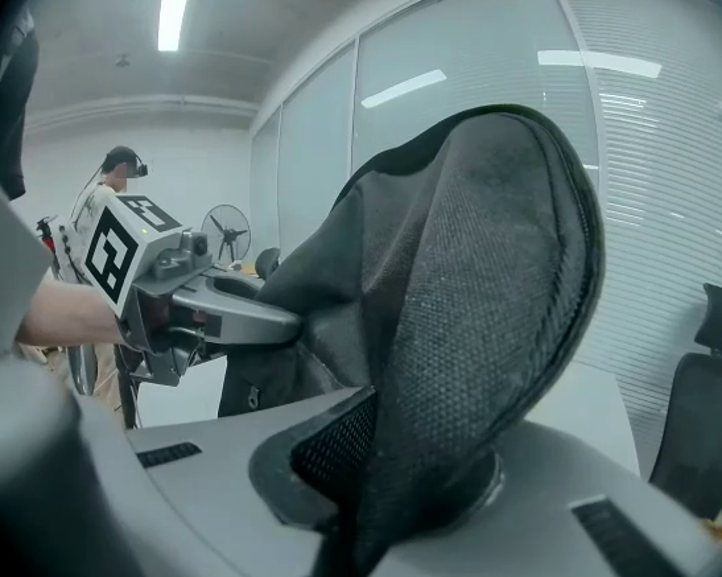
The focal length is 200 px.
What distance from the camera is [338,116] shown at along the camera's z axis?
38.82 inches

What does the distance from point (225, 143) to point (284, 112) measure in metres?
1.310

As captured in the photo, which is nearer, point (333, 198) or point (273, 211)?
point (333, 198)

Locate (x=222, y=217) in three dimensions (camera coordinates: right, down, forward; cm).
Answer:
(-174.5, -88.2, 218.3)

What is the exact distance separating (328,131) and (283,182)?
28.53 inches

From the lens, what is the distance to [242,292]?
0.607 ft

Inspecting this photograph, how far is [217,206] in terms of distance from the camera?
2153 millimetres

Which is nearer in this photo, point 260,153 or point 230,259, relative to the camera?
point 260,153

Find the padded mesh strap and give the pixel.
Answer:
[477, 295]

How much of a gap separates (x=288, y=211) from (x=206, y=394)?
1.537 metres

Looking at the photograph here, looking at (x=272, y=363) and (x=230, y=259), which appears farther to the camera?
(x=230, y=259)

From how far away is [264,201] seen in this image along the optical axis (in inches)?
78.91

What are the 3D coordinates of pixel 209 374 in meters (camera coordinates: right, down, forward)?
(-0.425, 0.235, 0.464)

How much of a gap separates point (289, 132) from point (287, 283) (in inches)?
75.99

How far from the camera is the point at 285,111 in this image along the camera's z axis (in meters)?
1.448

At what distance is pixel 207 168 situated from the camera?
205.3cm

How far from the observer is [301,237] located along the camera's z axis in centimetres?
151.0

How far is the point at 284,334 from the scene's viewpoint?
0.513ft
